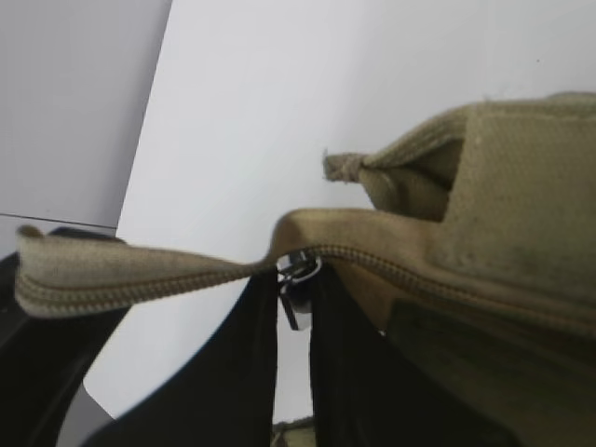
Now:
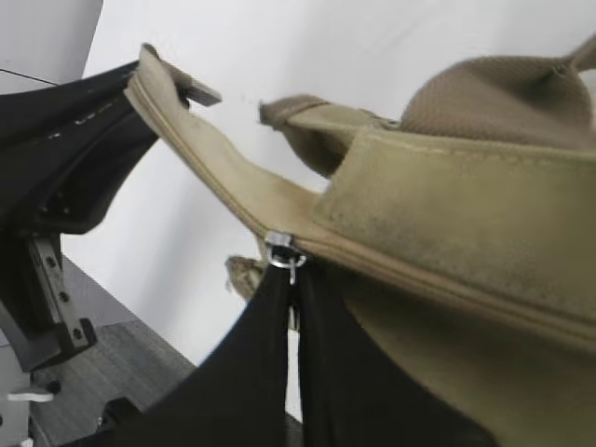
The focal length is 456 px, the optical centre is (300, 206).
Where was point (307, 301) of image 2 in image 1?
on the gripper
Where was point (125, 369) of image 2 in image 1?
out of view
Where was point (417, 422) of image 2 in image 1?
on the gripper
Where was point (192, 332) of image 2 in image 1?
out of view
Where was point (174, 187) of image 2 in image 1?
[211, 318]
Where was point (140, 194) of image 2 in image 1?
[174, 328]
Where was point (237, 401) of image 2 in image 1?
on the gripper
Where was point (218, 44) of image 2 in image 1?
[248, 156]
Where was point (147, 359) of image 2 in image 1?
out of view
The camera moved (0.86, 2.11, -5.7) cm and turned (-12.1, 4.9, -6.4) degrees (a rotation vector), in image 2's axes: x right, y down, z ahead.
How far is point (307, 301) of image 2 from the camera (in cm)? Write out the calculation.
Same point in image 1: it moves with the camera, so can't triangulate
Depth by eye ~ 9.7 cm
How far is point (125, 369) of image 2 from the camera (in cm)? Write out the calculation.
Same point in image 1: out of view, so can't triangulate
Depth by eye ~ 165.5 cm
